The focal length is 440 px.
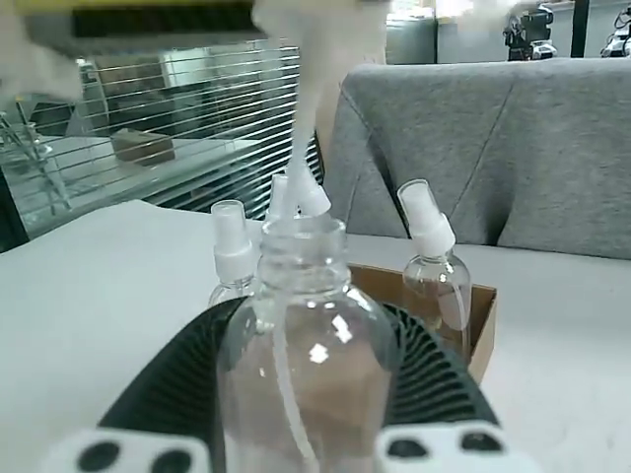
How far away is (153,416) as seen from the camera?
0.08 meters

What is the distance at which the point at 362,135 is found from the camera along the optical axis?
0.52m

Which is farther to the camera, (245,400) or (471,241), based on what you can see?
(471,241)

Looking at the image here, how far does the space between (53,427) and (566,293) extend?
0.44 m

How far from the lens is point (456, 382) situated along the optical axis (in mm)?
88

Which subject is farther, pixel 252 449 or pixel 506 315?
pixel 506 315

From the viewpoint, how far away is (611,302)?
400 millimetres

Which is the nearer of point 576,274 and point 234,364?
point 234,364

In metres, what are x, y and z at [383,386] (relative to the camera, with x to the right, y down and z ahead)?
(0.013, 0.034, 0.102)

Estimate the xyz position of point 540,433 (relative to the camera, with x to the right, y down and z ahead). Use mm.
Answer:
(138, 126, 287)

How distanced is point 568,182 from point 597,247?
7.8cm

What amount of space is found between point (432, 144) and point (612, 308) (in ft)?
0.76

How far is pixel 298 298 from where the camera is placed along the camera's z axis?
0.10 metres

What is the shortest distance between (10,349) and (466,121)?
0.50 m

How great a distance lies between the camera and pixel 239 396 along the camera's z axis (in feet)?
0.33

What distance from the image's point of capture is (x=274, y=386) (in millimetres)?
98

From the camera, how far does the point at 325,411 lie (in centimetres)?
10.1

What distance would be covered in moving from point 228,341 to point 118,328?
38.8cm

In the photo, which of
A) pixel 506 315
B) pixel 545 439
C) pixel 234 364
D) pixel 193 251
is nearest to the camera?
pixel 234 364

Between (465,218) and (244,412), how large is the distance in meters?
0.45

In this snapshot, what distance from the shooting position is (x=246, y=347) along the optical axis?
0.10m

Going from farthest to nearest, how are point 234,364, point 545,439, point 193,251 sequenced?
point 193,251
point 545,439
point 234,364

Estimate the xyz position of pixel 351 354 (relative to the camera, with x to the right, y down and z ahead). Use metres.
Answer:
(0.006, 0.027, 0.101)
